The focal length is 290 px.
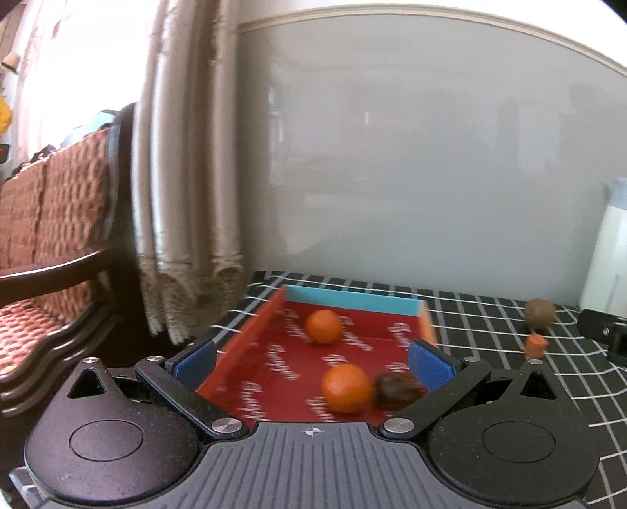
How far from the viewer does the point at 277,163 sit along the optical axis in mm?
539

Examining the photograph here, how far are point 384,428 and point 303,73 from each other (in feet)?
1.913

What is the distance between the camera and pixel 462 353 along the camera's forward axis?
313mm

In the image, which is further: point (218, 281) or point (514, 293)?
point (218, 281)

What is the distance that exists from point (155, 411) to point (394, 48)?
23.18 inches

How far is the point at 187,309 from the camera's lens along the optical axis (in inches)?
20.72

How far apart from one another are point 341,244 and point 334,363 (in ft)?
0.956

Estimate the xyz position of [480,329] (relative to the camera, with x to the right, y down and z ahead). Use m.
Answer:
(0.233, 0.081, 0.361)

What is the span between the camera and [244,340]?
0.252 m

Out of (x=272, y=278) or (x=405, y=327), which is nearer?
(x=405, y=327)

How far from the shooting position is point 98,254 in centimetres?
45.5

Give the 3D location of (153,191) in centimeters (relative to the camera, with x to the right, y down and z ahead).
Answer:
(-28.2, -14.0, 44.9)

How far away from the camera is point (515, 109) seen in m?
0.370

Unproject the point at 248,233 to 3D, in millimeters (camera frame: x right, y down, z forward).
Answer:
(-137, -79, 602)

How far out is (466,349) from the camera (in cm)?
32.1

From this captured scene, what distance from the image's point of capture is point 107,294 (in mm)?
532

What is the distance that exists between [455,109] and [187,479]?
1.831 ft

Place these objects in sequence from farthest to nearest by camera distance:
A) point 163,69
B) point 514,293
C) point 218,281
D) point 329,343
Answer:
point 218,281, point 514,293, point 163,69, point 329,343

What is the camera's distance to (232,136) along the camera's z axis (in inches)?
19.49

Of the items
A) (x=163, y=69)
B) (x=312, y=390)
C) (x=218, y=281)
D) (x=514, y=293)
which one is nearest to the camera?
(x=312, y=390)

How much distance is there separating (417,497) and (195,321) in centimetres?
57.2

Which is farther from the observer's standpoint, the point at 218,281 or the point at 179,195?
the point at 218,281

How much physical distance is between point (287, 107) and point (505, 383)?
1.840 feet
